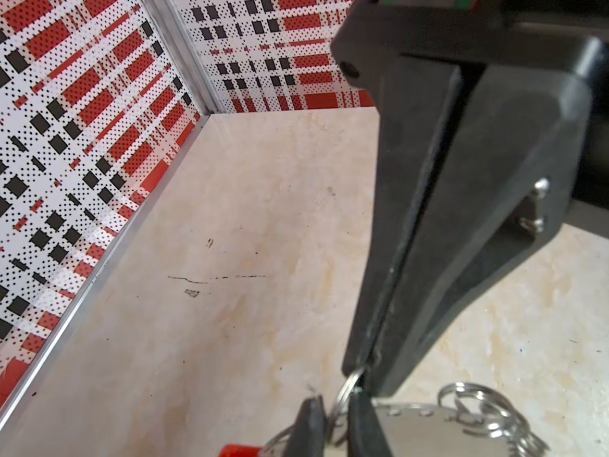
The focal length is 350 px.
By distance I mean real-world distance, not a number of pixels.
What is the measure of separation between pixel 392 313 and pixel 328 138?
544 mm

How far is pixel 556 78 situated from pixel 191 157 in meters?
0.664

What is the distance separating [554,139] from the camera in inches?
2.59

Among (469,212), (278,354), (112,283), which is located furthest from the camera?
(112,283)

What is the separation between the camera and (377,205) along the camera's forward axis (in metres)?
0.090

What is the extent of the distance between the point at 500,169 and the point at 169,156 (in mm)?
724

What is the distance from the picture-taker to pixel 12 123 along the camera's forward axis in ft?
1.574

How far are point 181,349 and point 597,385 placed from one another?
17.13 inches

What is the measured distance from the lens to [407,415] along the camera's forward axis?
0.104 metres

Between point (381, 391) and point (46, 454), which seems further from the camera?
point (46, 454)

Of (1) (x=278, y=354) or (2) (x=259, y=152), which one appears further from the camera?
(2) (x=259, y=152)

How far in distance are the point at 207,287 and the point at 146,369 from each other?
0.111m

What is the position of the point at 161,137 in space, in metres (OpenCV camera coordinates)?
(-0.270, -0.164, 0.699)

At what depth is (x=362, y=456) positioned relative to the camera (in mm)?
72

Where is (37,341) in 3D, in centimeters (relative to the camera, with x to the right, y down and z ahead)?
(-36.6, 14.4, 52.7)

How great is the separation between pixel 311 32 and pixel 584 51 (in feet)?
2.072

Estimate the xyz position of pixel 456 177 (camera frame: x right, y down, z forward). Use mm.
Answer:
(35, -11, 77)

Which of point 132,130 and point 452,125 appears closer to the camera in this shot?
point 452,125

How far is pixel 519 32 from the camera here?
74mm

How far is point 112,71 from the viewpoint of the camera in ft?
1.957

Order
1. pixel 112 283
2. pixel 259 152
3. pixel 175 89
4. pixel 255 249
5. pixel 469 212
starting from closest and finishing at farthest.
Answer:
pixel 469 212
pixel 255 249
pixel 112 283
pixel 259 152
pixel 175 89

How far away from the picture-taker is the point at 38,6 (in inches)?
19.29

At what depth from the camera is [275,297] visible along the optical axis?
17.63 inches
